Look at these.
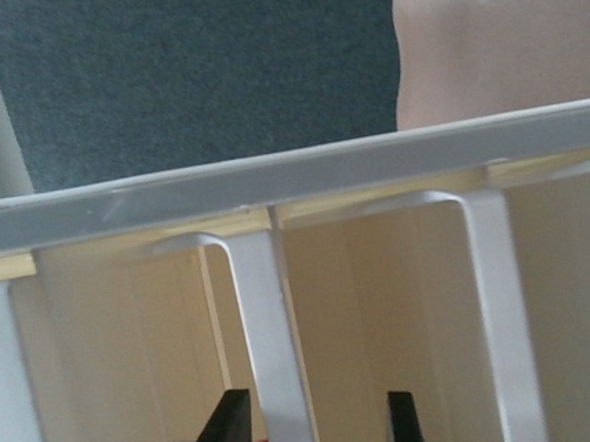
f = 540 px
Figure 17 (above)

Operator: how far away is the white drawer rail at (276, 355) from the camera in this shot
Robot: 14.4cm.
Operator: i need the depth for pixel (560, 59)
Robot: 25.4cm.
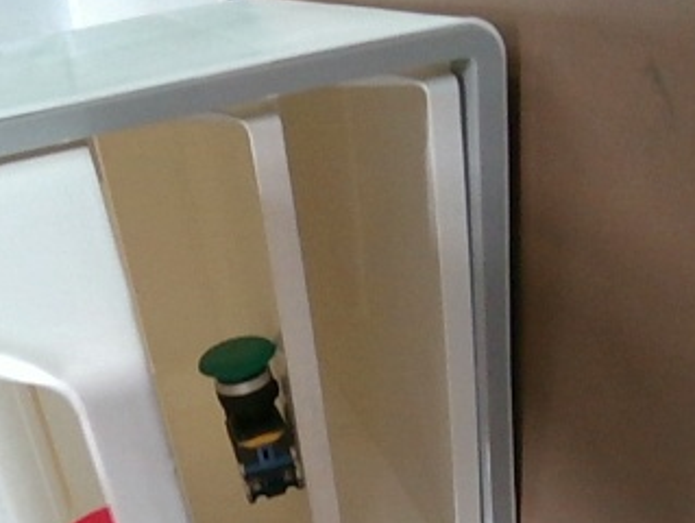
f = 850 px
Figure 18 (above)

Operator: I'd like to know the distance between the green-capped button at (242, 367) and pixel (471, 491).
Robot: 12.1cm.
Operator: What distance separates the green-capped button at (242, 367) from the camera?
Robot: 40.1cm.
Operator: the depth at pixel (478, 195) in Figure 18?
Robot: 32.7cm.
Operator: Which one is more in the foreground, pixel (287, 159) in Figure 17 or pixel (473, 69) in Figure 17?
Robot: Pixel (287, 159) in Figure 17.
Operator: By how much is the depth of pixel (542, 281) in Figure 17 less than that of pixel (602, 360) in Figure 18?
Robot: 6.6cm.
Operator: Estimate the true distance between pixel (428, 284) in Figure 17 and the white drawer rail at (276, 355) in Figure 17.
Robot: 7.6cm.
